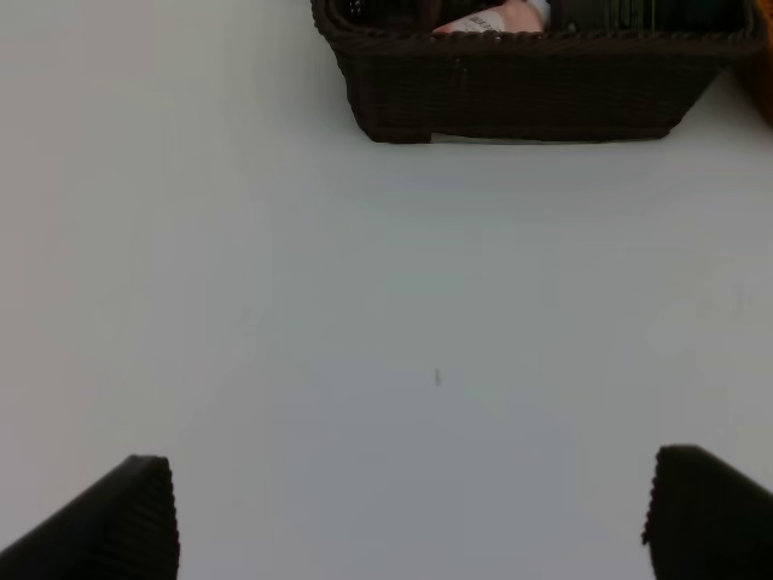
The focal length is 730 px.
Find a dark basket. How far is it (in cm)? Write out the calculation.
Location: (532, 90)
Edges: (341, 71), (720, 71)
Apparent size = 720 − 341 = 379 px
True size ≈ 24.3 cm
Depth = focal length × true size ÷ apparent size = 730 × 24.3 ÷ 379 = 46.8 cm
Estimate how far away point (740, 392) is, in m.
0.427
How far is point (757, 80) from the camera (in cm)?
56.5
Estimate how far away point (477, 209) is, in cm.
49.7
